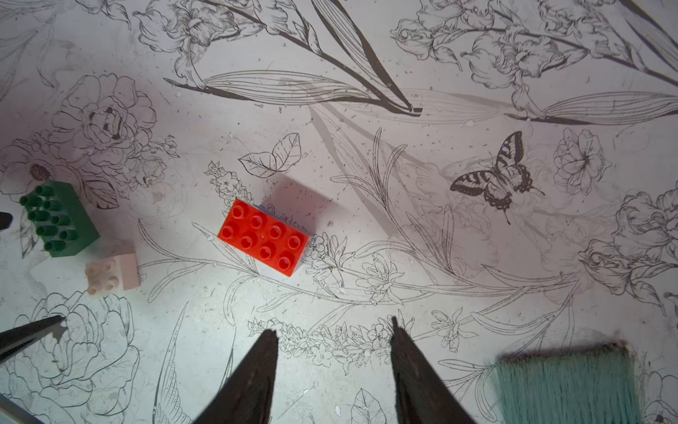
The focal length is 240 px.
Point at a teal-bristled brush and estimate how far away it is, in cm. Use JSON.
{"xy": [564, 382], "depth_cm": 21.4}
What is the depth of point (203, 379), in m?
0.23
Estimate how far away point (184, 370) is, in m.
0.23
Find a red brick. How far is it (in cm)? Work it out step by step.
Location: (264, 237)
Edges: (226, 217), (300, 257)
Apparent size = √((300 − 226)² + (257 − 217)²) = 84 px
Real size ≈ 6.4 cm
Distance = focal length × real size ÷ apparent size = 240 × 6.4 ÷ 84 = 18.3 cm
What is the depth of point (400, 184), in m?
0.24
